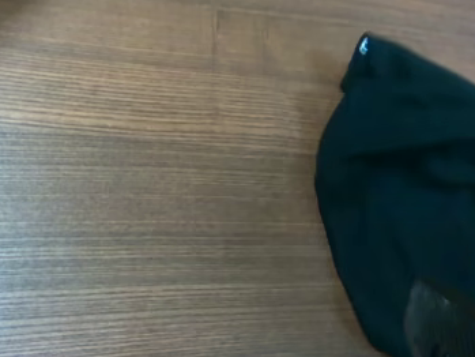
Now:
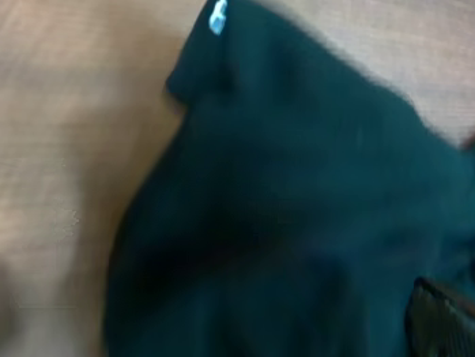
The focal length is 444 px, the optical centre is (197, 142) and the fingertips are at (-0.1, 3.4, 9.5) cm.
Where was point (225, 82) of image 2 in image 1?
[369, 74]
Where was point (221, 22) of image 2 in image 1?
[365, 50]
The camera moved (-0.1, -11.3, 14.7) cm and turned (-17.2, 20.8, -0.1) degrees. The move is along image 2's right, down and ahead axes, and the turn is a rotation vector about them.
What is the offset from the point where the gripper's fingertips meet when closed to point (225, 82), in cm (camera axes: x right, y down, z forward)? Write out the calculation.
Same point in image 1: (369, 74)
Lens distortion: small
Corrected for the turn = (369, 74) rotated by (17.2, -20.8, 0.1) degrees = (207, -64)
Parallax in y = -64 - 82 = -146 px
Pixels from centre = -64 - 142 = -206 px
Depth = (focal length * move down - pixels from centre * move ahead) / parallax = (444 * (-11.3) - (-206) * 14.7) / (-146) = (-5017.2 - (-3028.2)) / (-146) = -1989 / (-146) = 13.6 cm
Right of the camera = (x - centre x) * depth / focal length = (225 - 197) * 13.6 / 444 = 0.9 cm
Down from the camera = (y - centre y) * depth / focal length = (82 - 142) * 13.6 / 444 = -1.8 cm
From the fingertips = (right, down, depth) - fingertips = (0.9, -1.8, 13.6) - (-0.1, 3.4, 9.5) = (1.0, -5.2, 4.1) cm
Would the fingertips close on that exact spot? no
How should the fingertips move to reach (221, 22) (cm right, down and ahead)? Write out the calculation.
Same point in image 1: (365, 50)
Lens distortion: small
Corrected for the turn = (365, 50) rotated by (17.2, -20.8, 0.1) degrees = (204, -92)
Parallax in y = -92 - 22 = -114 px
Pixels from centre = -92 - 142 = -234 px
Depth = (focal length * move down - pixels from centre * move ahead) / parallax = (444 * (-11.3) - (-234) * 14.7) / (-114) = (-5017.2 - (-3439.8)) / (-114) = -1577.4 / (-114) = 13.8 cm
Right of the camera = (x - centre x) * depth / focal length = (221 - 197) * 13.8 / 444 = 0.7 cm
Down from the camera = (y - centre y) * depth / focal length = (22 - 142) * 13.8 / 444 = -3.7 cm
From the fingertips = (right, down, depth) - fingertips = (0.7, -3.7, 13.8) - (-0.1, 3.4, 9.5) = (0.8, -7.1, 4.3) cm
Would the fingertips close on that exact spot? no
